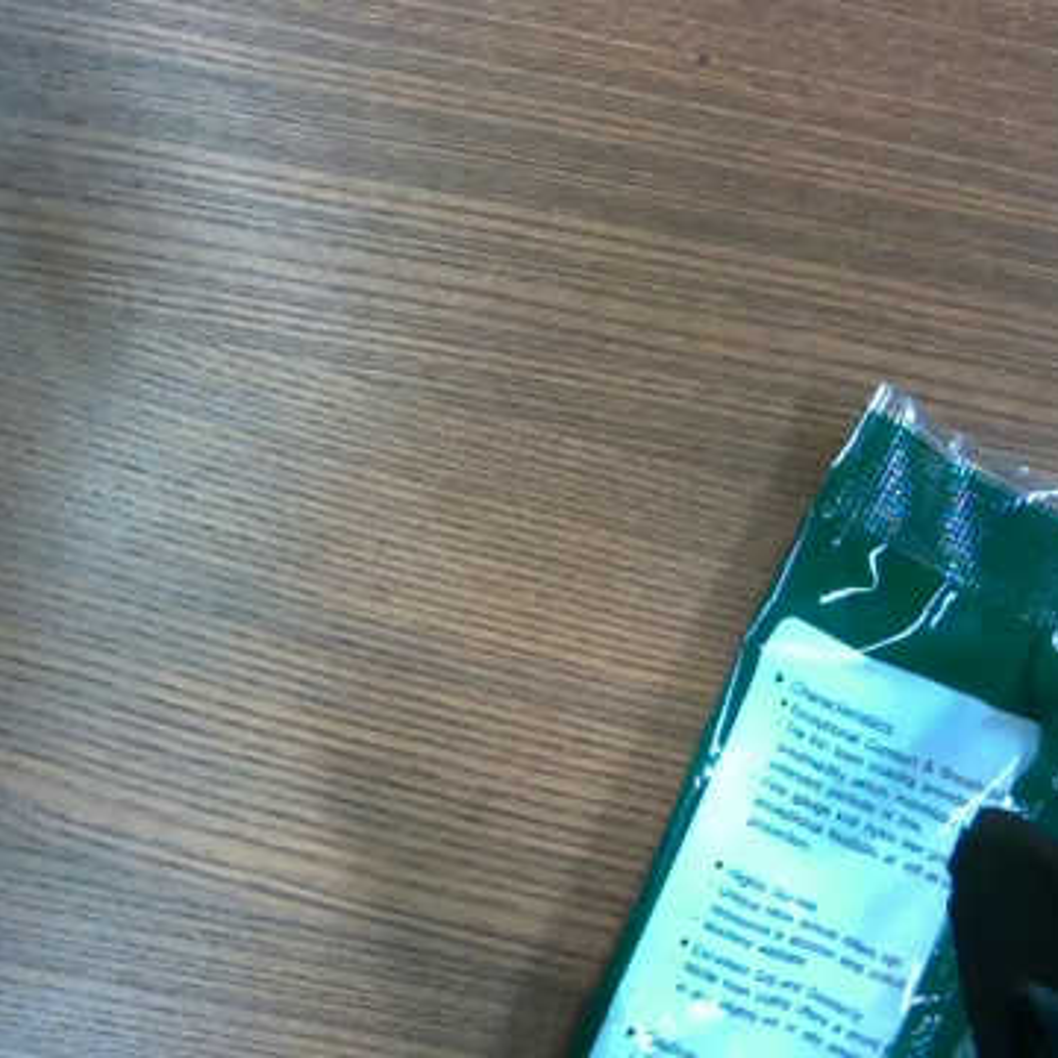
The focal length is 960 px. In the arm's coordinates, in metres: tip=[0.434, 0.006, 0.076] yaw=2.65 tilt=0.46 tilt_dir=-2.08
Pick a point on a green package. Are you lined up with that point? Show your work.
Green package: pixel (1003, 659)
Going straight down, the gripper lands at: (457, 710)
Error right in the picture ≈ 0.100 m
Error up in the picture ≈ 0.012 m
Picture right, in the arm's axes = (cos(yaw), sin(yaw)) = (cos(2.65), sin(2.65)) = (-0.882, 0.472)
Picture up, in the arm's axes = (-sin(yaw), cos(yaw)) = (-0.472, -0.882)
Move = error right * picture right + error up * picture up = 0.100 * (-0.882, 0.472) + 0.012 * (-0.472, -0.882) = (-0.094, 0.037) m
Goal = tip + move = (0.434, 0.006) + (-0.094, 0.037) = (0.340, 0.043) m
Distance to move = sqrt((-0.094)^2 + 0.037^2) = 0.101 m
Lined up (within 0.02 m)? 0.101 >= 0.02, so no
